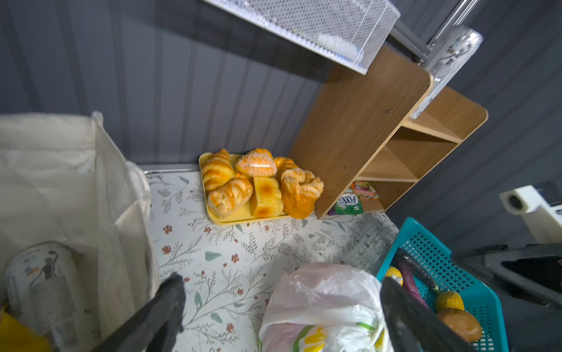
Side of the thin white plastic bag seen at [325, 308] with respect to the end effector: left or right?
Confirmed: right.
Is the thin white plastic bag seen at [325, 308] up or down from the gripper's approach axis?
For pointing at the thin white plastic bag seen at [325, 308], the required vertical shift in the tool frame is down.
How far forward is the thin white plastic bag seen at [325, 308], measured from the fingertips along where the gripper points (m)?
The thin white plastic bag seen at [325, 308]: 0.110 metres.
